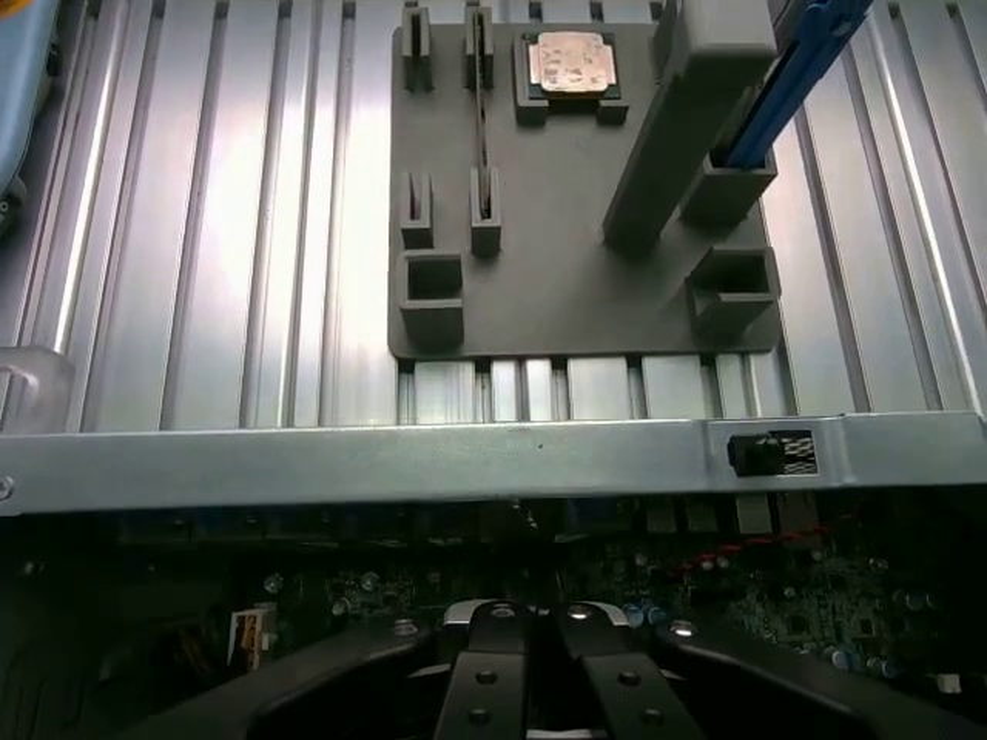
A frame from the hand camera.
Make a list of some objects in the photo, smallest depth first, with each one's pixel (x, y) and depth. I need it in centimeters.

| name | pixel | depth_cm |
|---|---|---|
| light blue plastic object | [824, 28] | 22.8 |
| green circuit board | [848, 608] | 26.7 |
| CPU processor chip | [563, 63] | 35.2 |

